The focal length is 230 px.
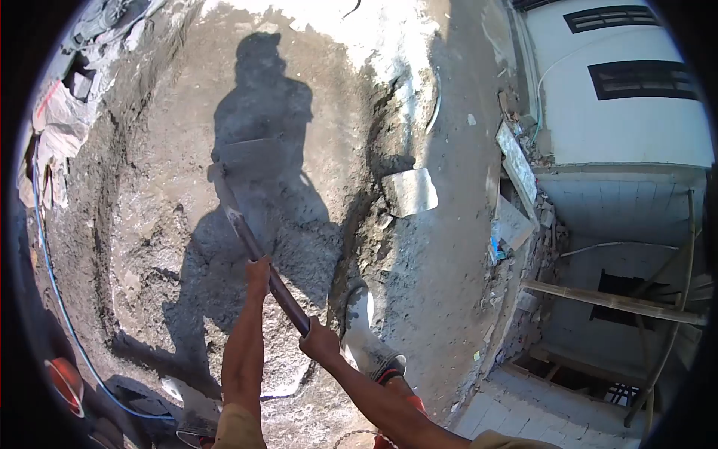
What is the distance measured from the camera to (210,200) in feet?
2.185

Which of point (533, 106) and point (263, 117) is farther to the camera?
point (533, 106)

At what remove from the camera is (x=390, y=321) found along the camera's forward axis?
3.342 feet

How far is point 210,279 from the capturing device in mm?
630

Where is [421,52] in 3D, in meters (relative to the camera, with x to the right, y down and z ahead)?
(0.282, -0.898, 0.950)

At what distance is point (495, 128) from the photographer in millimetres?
1327

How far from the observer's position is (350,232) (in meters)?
0.867

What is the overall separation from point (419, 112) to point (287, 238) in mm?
723

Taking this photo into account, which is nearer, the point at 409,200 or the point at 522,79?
the point at 409,200

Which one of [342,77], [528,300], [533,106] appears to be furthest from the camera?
[528,300]

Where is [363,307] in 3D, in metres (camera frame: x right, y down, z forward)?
(-0.016, 0.280, 0.727)

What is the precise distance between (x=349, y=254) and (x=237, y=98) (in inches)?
28.52

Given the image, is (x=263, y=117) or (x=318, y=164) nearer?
(x=263, y=117)

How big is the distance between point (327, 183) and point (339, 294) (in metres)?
0.411

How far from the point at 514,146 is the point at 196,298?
2.065 metres

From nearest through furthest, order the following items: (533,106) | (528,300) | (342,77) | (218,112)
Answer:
(218,112) → (342,77) → (533,106) → (528,300)

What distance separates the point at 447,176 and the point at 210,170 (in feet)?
3.496

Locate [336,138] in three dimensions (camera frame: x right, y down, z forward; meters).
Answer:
(-0.121, -0.326, 0.854)

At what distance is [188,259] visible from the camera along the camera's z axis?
60.6 centimetres

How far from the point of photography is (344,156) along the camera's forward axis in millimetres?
879

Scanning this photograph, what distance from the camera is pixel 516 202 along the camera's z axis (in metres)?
1.622

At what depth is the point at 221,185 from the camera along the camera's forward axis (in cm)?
55.1

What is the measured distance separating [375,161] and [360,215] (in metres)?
0.215
